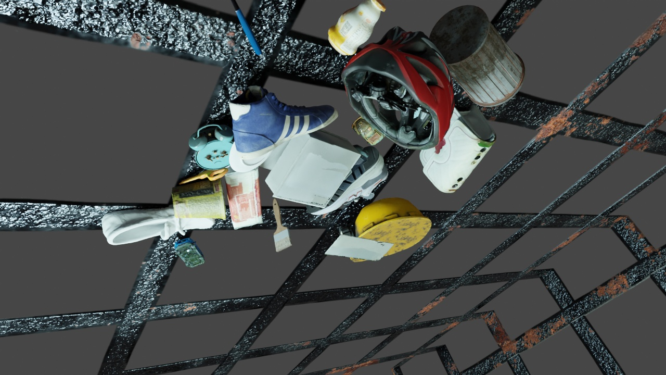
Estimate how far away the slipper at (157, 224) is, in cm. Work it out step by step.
Edge pixels: (102, 232), (214, 219)
Real size parallel to the image plane ≈ 26.0 cm
Size in pixels = √((214 − 102)² + (232 − 219)²) = 113 px
Focal length ≈ 480 px
Depth = focal length × real size ÷ size in pixels = 480 × 26.0 ÷ 113 = 110.4 cm
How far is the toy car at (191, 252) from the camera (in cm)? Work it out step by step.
Edge pixels: (180, 239), (197, 266)
Real size parallel to the image plane ≈ 8.2 cm
Size in pixels = √((197 − 180)² + (266 − 239)²) = 32 px
Depth = focal length × real size ÷ size in pixels = 480 × 8.2 ÷ 32 = 123.0 cm
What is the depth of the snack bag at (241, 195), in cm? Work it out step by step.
Edge pixels: (230, 168), (235, 229)
Real size parallel to the image plane ≈ 14.7 cm
Size in pixels = √((235 − 230)² + (229 − 168)²) = 61 px
Depth = focal length × real size ÷ size in pixels = 480 × 14.7 ÷ 61 = 115.7 cm
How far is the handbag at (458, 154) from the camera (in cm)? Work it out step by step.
Edge pixels: (483, 115), (430, 182)
Real size parallel to the image plane ≈ 21.5 cm
Size in pixels = √((483 − 430)² + (182 − 115)²) = 85 px
Depth = focal length × real size ÷ size in pixels = 480 × 21.5 ÷ 85 = 121.4 cm
